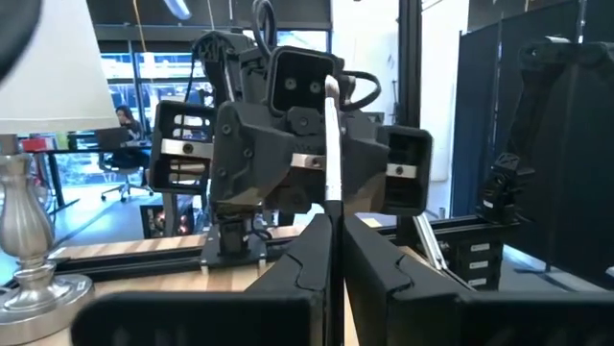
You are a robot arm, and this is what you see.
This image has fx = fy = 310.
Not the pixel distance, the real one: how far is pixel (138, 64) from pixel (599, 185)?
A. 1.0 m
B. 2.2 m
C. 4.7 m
C.

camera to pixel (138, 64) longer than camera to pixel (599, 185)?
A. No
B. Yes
B.

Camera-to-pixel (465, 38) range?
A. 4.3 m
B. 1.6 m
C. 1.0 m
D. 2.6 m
D.

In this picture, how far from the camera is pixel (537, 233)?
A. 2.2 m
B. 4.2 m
A.

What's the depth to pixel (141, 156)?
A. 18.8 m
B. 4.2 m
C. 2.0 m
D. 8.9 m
B.

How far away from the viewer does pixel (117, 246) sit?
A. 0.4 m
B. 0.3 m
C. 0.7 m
C.

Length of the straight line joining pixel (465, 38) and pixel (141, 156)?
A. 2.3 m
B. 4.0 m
B.

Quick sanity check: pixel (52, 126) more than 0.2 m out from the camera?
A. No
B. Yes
B.

